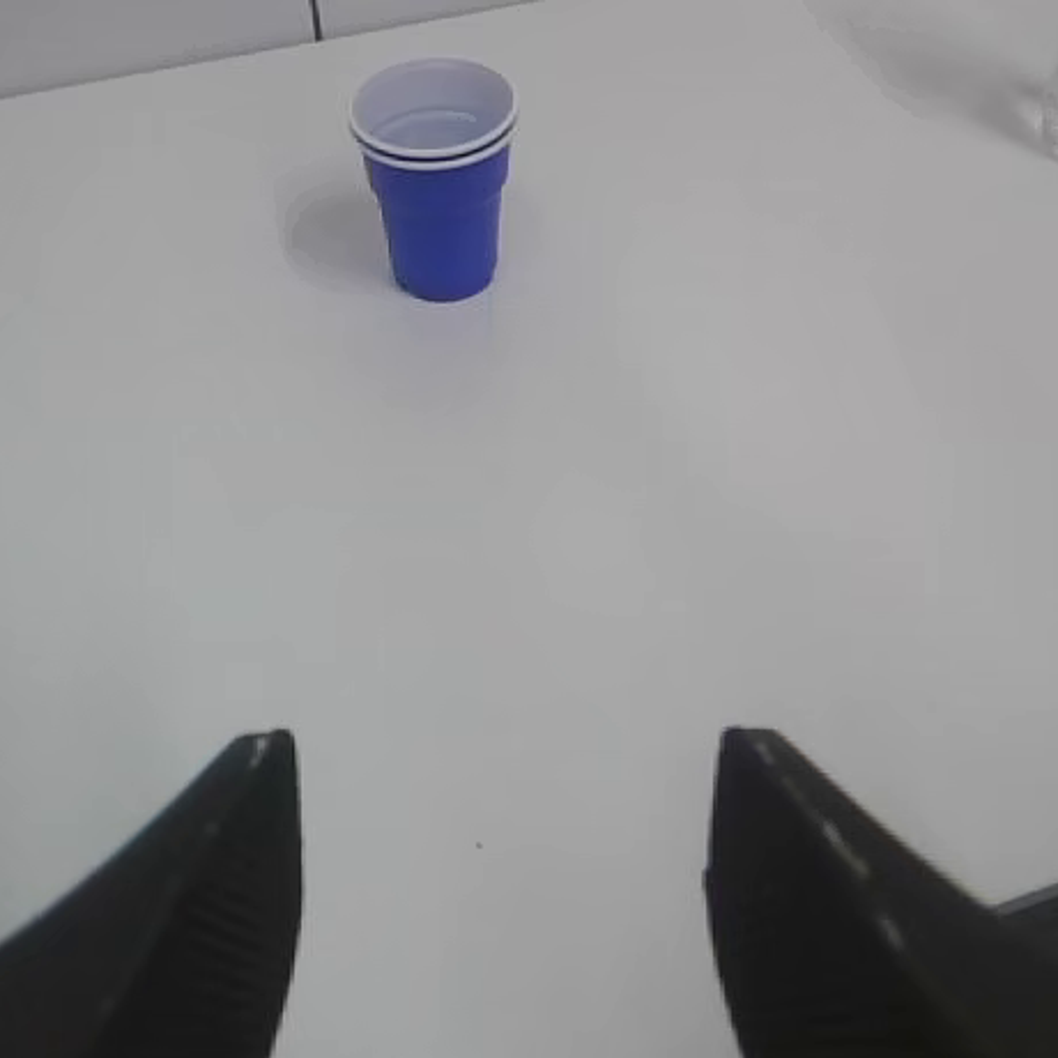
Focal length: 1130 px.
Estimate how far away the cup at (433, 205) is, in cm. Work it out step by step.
True size ≈ 10.6 cm
Endpoints: (433, 58), (433, 302)
Apparent size = 302 - 58 = 244 px
Depth = focal length · true size / apparent size = 1130 · 10.6 / 244 = 49.1 cm
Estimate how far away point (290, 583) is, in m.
0.427
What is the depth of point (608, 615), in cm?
41.3
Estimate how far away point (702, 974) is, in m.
0.333
